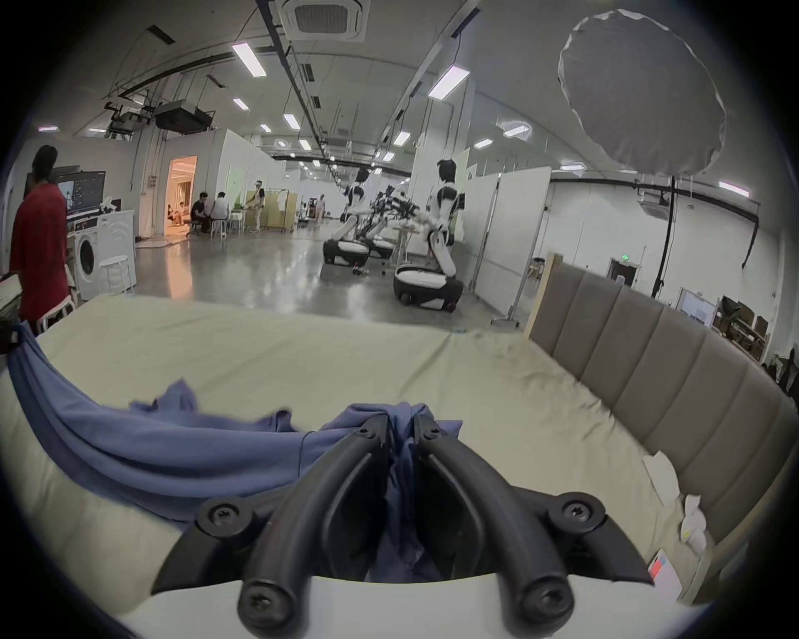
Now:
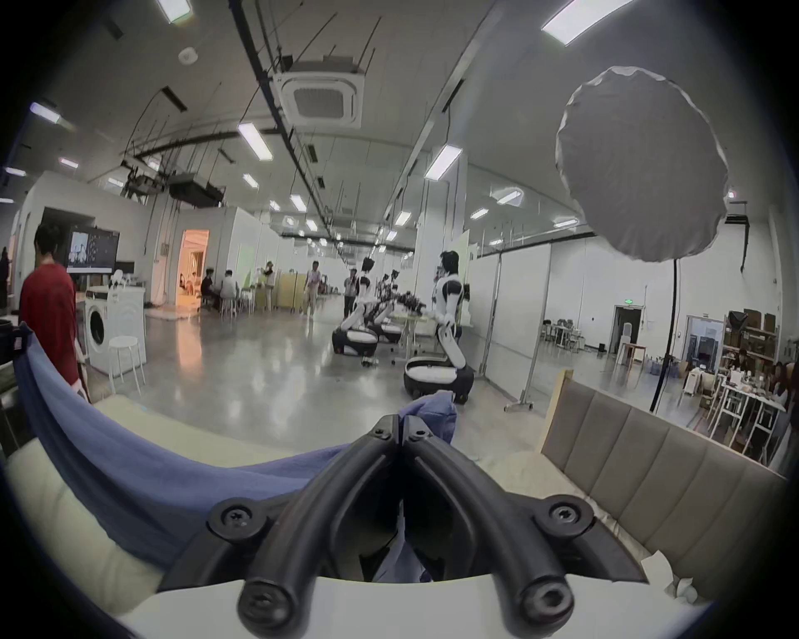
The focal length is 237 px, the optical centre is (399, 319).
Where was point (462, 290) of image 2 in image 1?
[457, 198]
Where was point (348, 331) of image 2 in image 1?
[340, 241]
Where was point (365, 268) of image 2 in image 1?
[359, 180]
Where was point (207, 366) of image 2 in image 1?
[197, 282]
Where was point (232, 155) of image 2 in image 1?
[221, 80]
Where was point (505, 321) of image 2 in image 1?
[498, 239]
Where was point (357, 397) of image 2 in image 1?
[346, 298]
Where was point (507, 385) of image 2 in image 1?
[495, 301]
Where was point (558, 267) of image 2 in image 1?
[557, 208]
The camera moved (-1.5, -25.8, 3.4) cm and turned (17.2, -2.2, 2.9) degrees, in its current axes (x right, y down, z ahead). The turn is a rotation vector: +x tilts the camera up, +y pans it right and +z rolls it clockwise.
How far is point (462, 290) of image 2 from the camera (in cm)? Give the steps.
Same point in image 1: (457, 198)
Lens distortion: too large to triangulate
Depth by eye ≈ 220.8 cm
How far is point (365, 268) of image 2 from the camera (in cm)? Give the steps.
Same point in image 1: (359, 180)
Lens distortion: too large to triangulate
Depth by eye ≈ 375.0 cm
